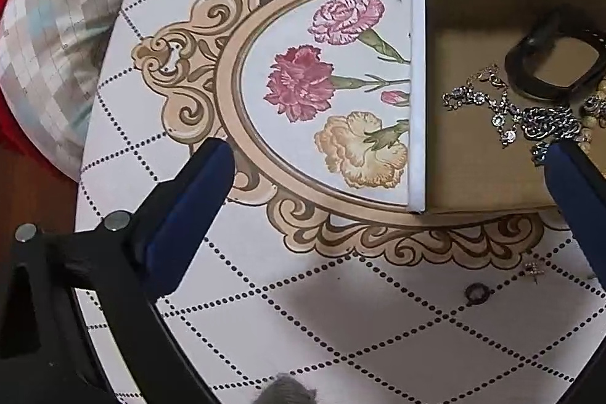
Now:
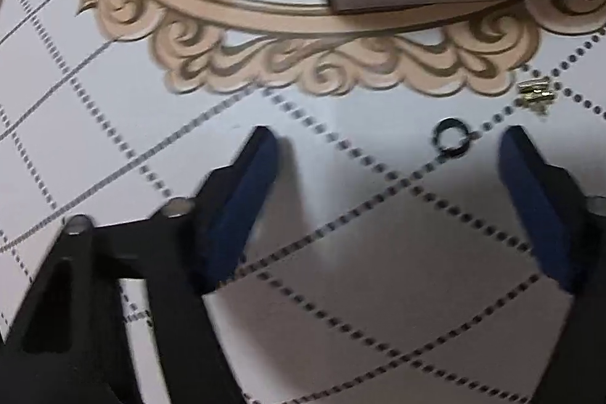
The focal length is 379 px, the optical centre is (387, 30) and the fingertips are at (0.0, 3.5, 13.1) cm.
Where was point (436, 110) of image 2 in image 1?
[470, 277]
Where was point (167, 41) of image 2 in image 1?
[282, 212]
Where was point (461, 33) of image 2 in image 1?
[493, 230]
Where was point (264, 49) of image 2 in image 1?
[360, 231]
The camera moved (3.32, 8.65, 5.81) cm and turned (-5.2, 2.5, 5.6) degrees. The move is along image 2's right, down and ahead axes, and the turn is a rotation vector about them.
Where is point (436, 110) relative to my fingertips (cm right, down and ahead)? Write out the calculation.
Match in image 1: (470, 277)
Lens distortion: too large to triangulate
Estimated depth ≈ 12.6 cm
Right of the camera = (x − centre x) × depth ÷ focal length = (436 − 387) × 12.6 ÷ 379 = 1.6 cm
Down from the camera = (y − centre y) × depth ÷ focal length = (110 − 30) × 12.6 ÷ 379 = 2.7 cm
Offset = (right, down, depth) − fingertips = (1.6, 2.7, 12.6) − (0.0, 3.5, 13.1) = (1.6, -0.8, -0.5) cm
Between the fingers? yes
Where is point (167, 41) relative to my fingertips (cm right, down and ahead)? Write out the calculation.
Match in image 1: (282, 212)
Lens distortion: too large to triangulate
Estimated depth ≈ 13.8 cm
Right of the camera ≈ -9.1 cm
Down from the camera ≈ 0.5 cm
Offset = (right, down, depth) − fingertips = (-9.1, 0.5, 13.8) − (0.0, 3.5, 13.1) = (-9.1, -3.0, 0.7) cm
Between the fingers? no
